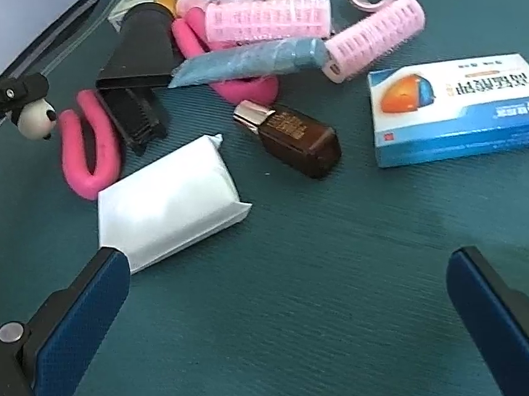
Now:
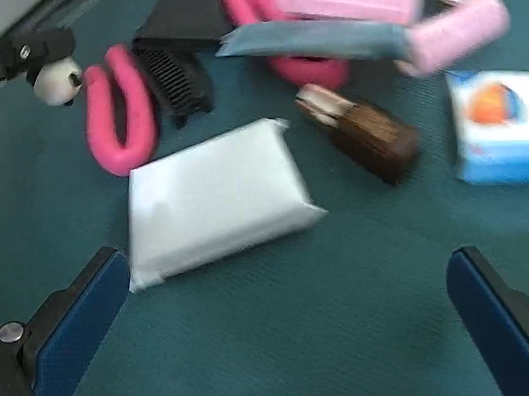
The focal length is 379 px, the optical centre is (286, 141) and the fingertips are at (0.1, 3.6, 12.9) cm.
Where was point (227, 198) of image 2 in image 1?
[173, 204]
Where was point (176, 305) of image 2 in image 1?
[138, 300]
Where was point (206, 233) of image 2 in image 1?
[159, 236]
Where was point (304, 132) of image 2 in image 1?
[243, 143]
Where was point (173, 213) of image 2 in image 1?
[132, 223]
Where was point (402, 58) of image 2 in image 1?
[324, 66]
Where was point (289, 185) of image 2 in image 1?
[223, 188]
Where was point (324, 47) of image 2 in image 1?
[254, 68]
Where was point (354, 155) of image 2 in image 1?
[282, 157]
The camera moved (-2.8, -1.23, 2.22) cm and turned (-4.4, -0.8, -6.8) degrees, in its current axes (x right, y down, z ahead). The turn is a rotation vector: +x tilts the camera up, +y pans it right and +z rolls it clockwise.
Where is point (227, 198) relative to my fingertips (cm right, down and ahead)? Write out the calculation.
In image 1: (173, 204)
Lens distortion: too large to triangulate
Depth by eye ≈ 14.5 cm
Right of the camera = (x - centre x) · depth / focal length = (227 - 286) · 14.5 / 379 = -2.3 cm
Down from the camera = (y - centre y) · depth / focal length = (198 - 141) · 14.5 / 379 = 2.2 cm
From the fingertips = (right, down, depth) - fingertips = (-2.3, 2.2, 14.5) - (0.1, 3.6, 12.9) = (-2.4, -1.4, 1.6) cm
Between the fingers? no
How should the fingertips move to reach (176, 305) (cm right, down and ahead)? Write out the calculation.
In image 1: (138, 300)
Lens distortion: large, but it has little effect on this depth
With the camera's turn undone = (138, 300) rotated by (4.4, 0.8, 6.8) degrees = (132, 249)
Shift in y = 249 - 305 = -56 px
Pixels from centre = 249 - 141 = 108 px
Depth = (focal length · move down - pixels from centre · move ahead) / shift = (379 · (-1.23) - 108 · 2.22) / (-56) = (-466.17 - 239.76) / (-56) = -705.93 / (-56) = 12.6 cm
Right of the camera ≈ -4.1 cm
Down from the camera ≈ 6.0 cm
From the fingertips = (right, down, depth) - fingertips = (-4.1, 6.0, 12.6) - (0.1, 3.6, 12.9) = (-4.2, 2.4, -0.3) cm
Between the fingers? no
